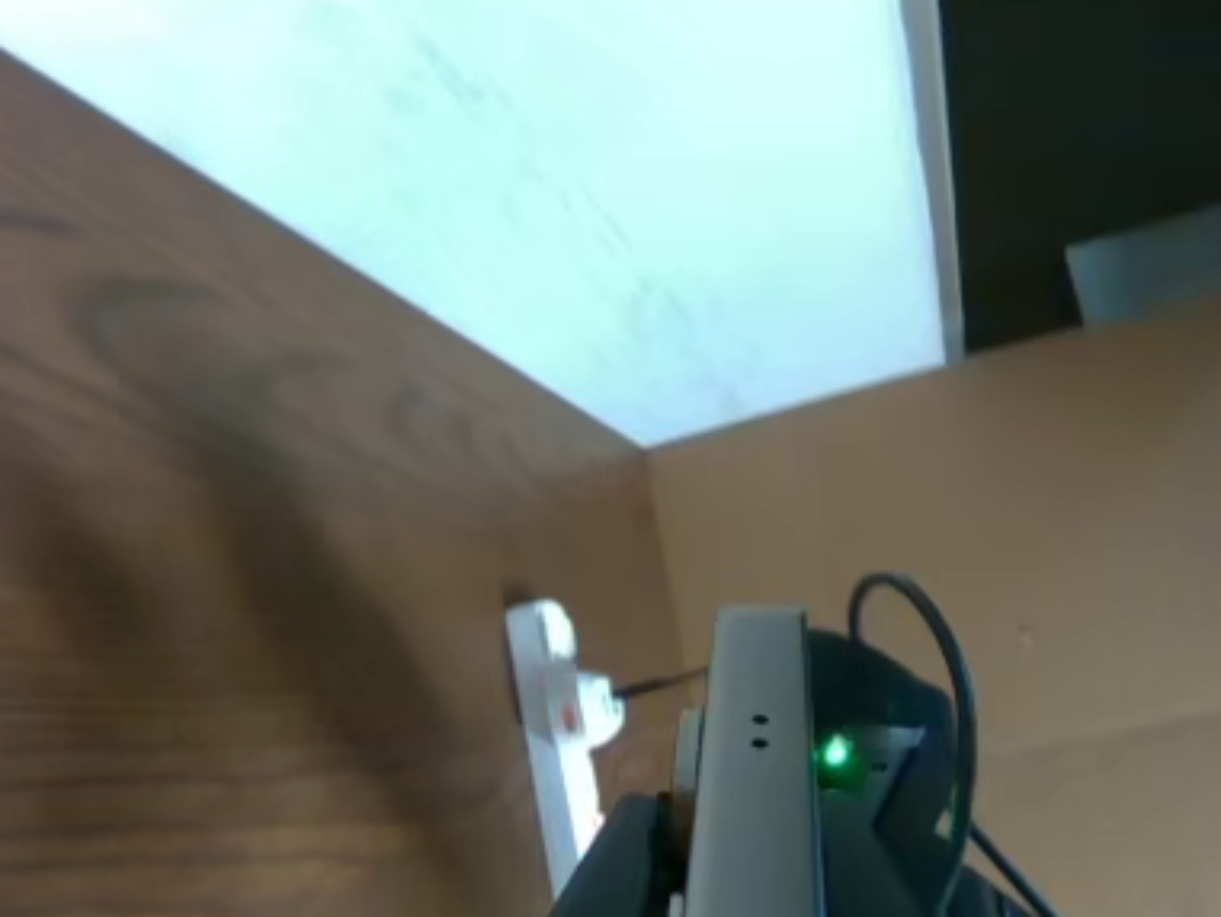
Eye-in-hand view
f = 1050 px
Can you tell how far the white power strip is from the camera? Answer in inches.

around 27.6 inches

